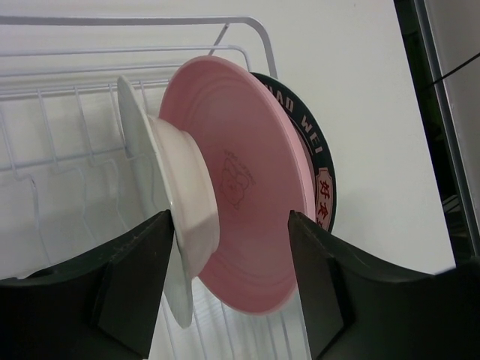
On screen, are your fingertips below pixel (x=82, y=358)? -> No.
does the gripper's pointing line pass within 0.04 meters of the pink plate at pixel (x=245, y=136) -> Yes
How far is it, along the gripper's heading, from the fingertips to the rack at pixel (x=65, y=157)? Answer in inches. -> Roughly 4.5 inches.
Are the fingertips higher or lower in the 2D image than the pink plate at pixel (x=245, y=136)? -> In the 2D image, the fingertips appear lower than the pink plate at pixel (x=245, y=136).
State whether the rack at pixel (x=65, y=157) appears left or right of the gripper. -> Confirmed: left.
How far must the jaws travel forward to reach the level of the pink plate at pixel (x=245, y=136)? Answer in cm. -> Close to 7.7 centimeters.
